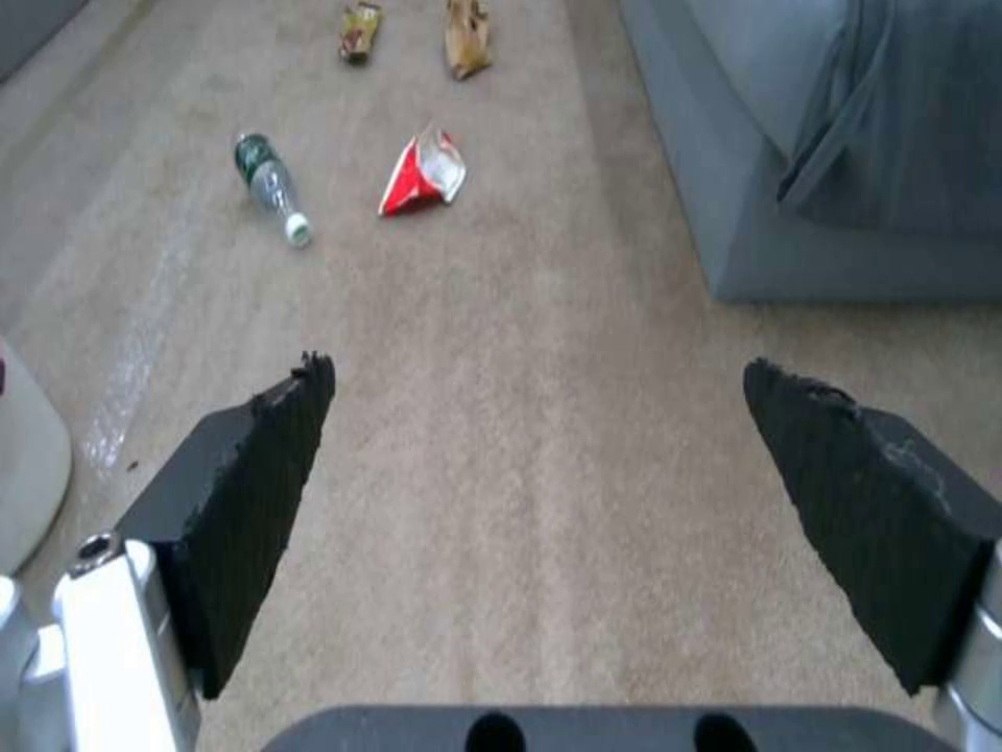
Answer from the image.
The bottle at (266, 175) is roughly 2 inches across.
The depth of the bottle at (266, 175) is 28 inches.
